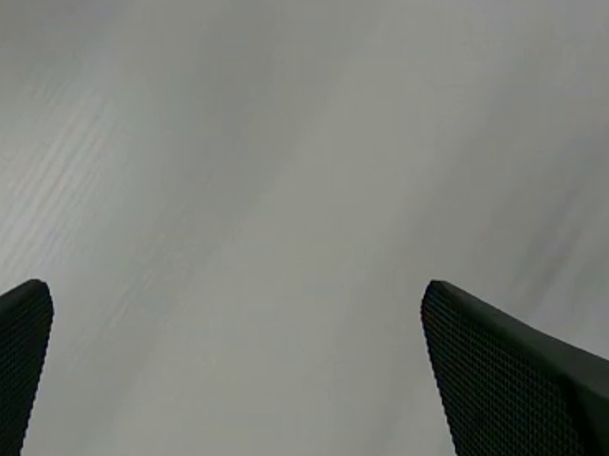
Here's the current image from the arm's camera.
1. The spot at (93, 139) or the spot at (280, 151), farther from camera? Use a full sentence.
Measured from the camera, the farther of the spot at (93, 139) and the spot at (280, 151) is the spot at (280, 151).
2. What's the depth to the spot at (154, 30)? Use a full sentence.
Measured from the camera, the spot at (154, 30) is 10.8 in away.
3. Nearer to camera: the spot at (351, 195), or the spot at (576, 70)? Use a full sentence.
Between the spot at (351, 195) and the spot at (576, 70), the lens is nearest to the spot at (351, 195).
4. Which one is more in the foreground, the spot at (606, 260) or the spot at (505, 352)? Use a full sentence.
Between the spot at (606, 260) and the spot at (505, 352), the one more in the foreground is the spot at (505, 352).
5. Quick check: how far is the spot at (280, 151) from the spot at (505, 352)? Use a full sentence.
Measured point to point, the spot at (280, 151) and the spot at (505, 352) are 9.6 in apart.
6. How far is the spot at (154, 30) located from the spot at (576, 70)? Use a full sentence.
The vector from the spot at (154, 30) to the spot at (576, 70) has a length of 13.4 in.
